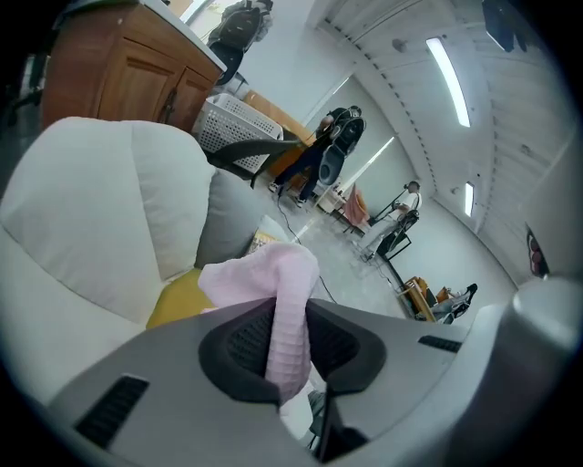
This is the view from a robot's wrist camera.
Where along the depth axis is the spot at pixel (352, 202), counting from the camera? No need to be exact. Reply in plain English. About 9 feet from the camera.
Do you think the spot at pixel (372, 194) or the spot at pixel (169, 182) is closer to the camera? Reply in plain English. The spot at pixel (169, 182) is the nearer one.
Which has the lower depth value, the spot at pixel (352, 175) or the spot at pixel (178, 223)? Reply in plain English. The spot at pixel (178, 223), by the look of it.
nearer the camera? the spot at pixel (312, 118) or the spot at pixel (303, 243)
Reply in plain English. The spot at pixel (303, 243) is closest.
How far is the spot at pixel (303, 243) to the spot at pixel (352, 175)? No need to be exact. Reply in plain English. Estimated: 9 feet.
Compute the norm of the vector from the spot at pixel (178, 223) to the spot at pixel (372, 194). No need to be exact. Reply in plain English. They're about 14 feet apart.
